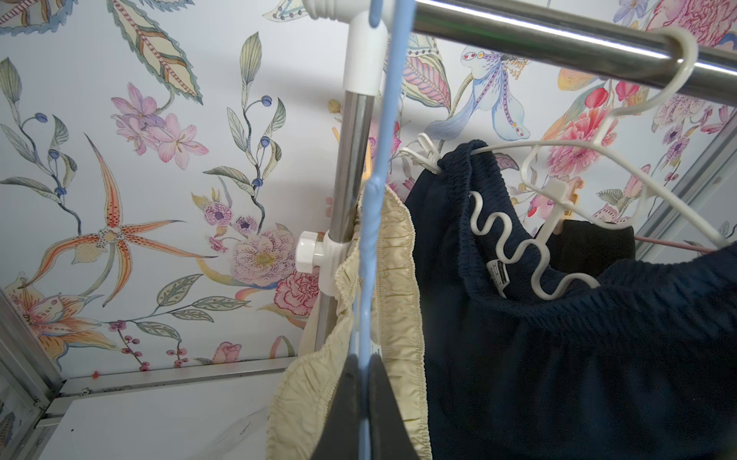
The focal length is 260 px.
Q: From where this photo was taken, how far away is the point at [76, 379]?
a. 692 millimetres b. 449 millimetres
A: b.
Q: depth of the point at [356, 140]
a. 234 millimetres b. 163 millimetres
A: b.
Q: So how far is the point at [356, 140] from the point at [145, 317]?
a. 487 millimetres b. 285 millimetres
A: a.
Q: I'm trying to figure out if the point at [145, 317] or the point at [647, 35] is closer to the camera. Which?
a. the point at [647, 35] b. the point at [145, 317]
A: a.
